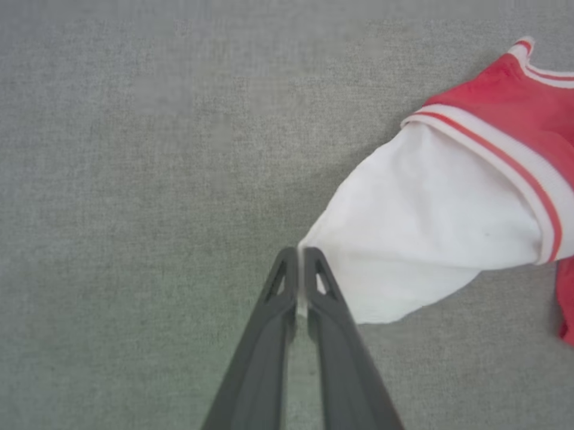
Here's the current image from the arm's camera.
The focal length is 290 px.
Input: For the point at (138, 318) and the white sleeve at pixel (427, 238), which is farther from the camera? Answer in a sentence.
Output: Of the two, the point at (138, 318) and the white sleeve at pixel (427, 238), the farther is the point at (138, 318).
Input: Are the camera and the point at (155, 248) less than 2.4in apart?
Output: Nope
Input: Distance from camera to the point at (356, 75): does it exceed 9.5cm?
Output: Yep
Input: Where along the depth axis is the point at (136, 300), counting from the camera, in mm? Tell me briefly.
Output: The point at (136, 300) is at a depth of 142mm.
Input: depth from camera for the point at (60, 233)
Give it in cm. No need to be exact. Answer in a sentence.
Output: The z-distance from the camera to the point at (60, 233) is 15cm.
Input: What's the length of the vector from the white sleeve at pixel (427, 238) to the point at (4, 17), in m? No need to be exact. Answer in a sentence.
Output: The distance separating the white sleeve at pixel (427, 238) and the point at (4, 17) is roughly 0.28m.
